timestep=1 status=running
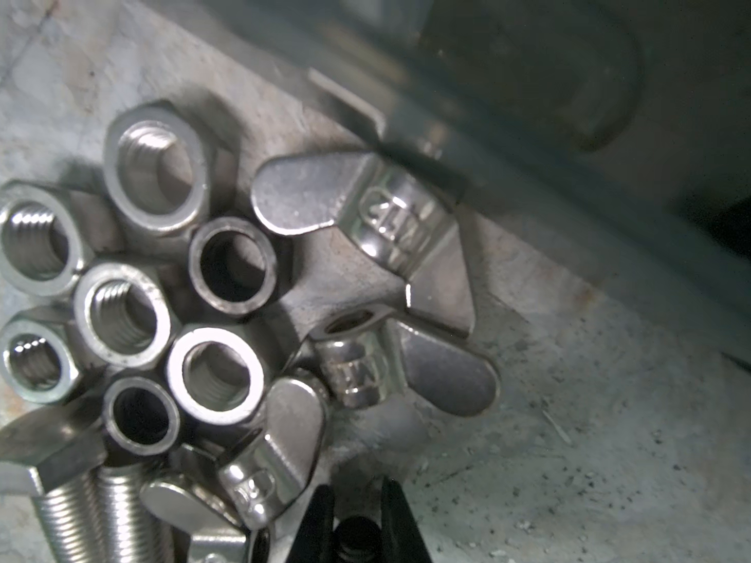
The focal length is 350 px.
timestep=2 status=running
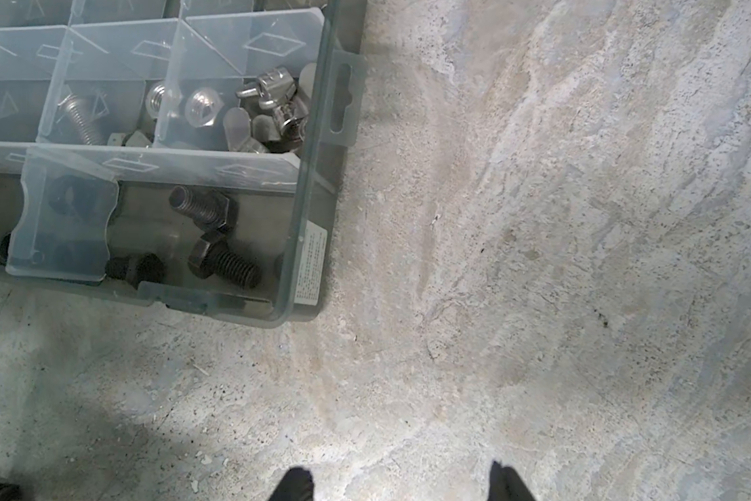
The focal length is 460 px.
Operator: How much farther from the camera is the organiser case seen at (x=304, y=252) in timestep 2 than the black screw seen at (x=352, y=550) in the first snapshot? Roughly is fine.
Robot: 0.13 meters
